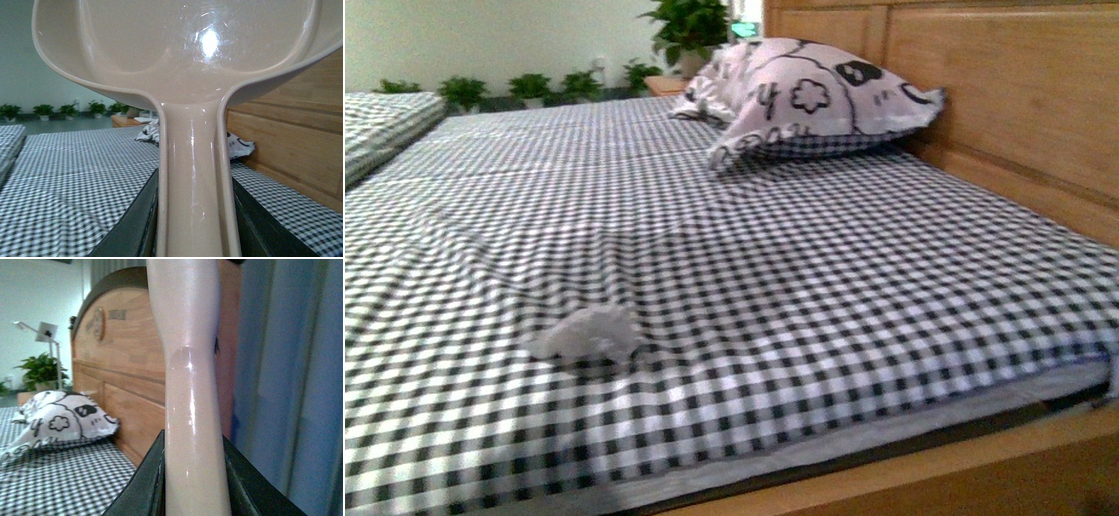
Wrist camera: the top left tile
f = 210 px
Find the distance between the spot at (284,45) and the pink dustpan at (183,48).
approx. 75 mm
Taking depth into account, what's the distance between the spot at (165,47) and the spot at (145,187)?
approx. 125 mm
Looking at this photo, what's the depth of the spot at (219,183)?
approx. 81 mm
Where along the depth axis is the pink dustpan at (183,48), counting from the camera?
approx. 167 mm
